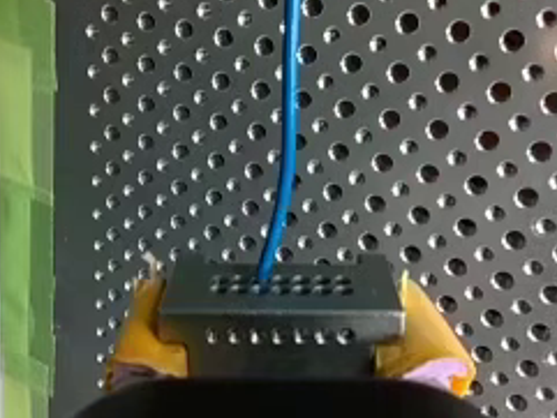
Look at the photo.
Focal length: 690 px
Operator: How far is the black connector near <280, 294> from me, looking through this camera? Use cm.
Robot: 11.8 cm.
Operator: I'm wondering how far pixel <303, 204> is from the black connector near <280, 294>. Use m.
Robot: 0.209 m.
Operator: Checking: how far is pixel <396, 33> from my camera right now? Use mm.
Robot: 278 mm.
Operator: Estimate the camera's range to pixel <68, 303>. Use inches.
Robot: 16.5 in.
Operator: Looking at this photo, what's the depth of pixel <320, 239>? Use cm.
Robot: 33.1 cm.
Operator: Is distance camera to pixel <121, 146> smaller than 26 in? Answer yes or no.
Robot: Yes.
